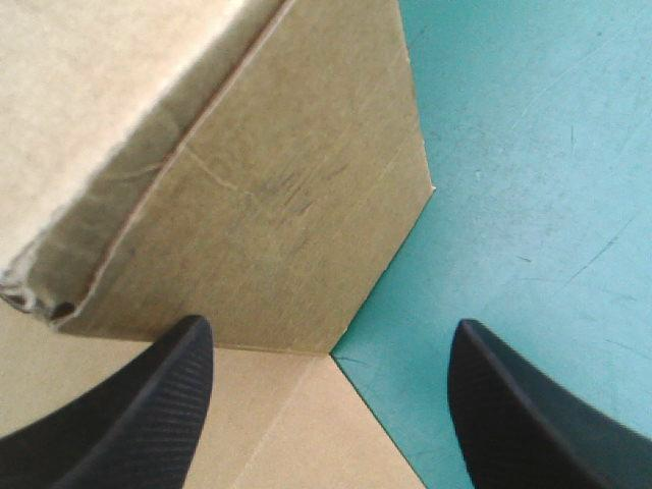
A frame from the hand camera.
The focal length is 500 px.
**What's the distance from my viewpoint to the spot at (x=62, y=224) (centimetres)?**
approx. 8.1 cm

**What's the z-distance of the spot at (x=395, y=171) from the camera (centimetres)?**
approx. 19.0 cm

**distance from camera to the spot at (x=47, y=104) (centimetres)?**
approx. 8.7 cm

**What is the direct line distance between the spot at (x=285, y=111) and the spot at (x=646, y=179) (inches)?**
approx. 7.7 in

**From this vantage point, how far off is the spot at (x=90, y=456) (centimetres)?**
approx. 6.5 cm

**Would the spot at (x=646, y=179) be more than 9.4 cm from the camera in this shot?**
yes

